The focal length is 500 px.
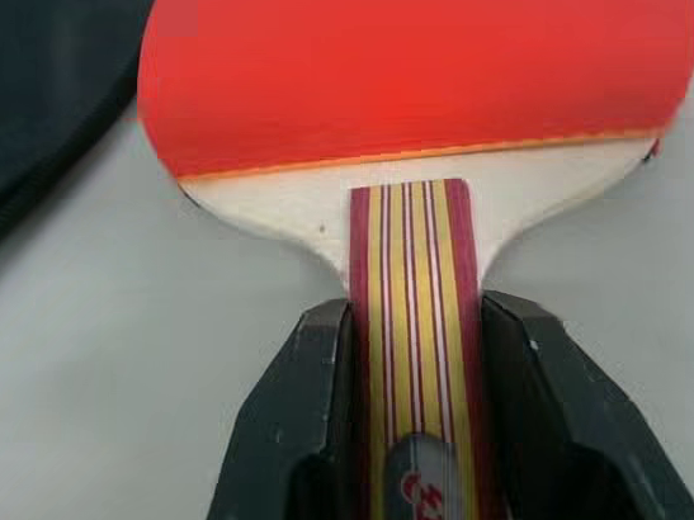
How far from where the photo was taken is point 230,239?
0.13 meters

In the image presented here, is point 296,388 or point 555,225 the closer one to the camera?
point 296,388

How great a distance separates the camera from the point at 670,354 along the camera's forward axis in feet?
0.33

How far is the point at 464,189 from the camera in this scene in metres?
0.10

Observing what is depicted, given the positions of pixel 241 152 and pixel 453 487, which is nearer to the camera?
pixel 453 487

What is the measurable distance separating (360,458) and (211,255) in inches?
2.63

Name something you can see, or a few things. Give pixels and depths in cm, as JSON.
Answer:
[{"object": "table tennis paddle", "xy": [418, 95], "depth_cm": 11.7}]

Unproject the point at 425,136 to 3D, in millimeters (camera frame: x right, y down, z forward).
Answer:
(18, -28, 113)

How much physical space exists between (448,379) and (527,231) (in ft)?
0.17

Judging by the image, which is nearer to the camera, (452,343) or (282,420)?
(282,420)

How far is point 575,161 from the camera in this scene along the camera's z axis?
106 mm

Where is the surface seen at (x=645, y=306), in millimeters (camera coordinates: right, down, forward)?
(65, 10, 107)

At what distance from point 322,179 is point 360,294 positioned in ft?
0.11

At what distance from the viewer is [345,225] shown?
10.6 centimetres

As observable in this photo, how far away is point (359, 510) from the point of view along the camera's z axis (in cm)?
7.7

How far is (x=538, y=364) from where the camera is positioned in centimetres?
6.6

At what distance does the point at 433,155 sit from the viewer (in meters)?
0.11
